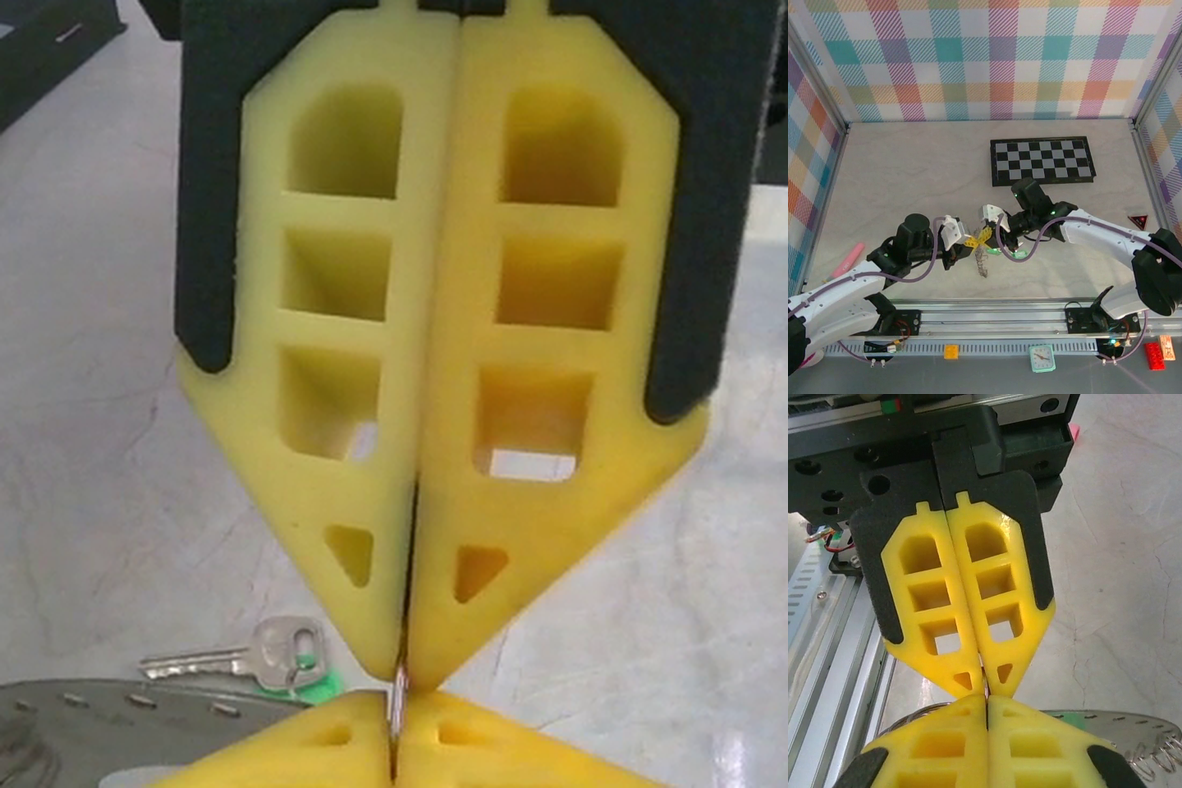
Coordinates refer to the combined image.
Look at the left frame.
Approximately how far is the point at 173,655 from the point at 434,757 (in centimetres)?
18.7

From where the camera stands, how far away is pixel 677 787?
8.99 inches

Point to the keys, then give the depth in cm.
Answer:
[230, 660], 24.3 cm

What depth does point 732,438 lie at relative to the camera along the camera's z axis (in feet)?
1.044

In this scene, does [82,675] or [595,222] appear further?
[82,675]

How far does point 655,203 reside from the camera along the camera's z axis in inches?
2.83

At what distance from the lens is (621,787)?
69 millimetres

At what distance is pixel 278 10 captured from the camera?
0.252 ft

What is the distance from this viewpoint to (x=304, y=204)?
7.8 centimetres

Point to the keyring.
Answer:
(67,731)

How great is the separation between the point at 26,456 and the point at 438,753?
0.249 metres

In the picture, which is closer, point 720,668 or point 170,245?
point 720,668

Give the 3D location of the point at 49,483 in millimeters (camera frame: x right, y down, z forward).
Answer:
(-115, 30, 280)

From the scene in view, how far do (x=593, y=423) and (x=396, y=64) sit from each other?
36mm

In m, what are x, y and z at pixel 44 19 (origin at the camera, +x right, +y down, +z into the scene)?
(-0.176, -0.187, 0.424)

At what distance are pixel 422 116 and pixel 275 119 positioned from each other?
14 millimetres

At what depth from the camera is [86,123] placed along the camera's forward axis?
429mm

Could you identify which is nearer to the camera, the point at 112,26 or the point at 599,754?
the point at 599,754

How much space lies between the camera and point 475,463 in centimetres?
7.8
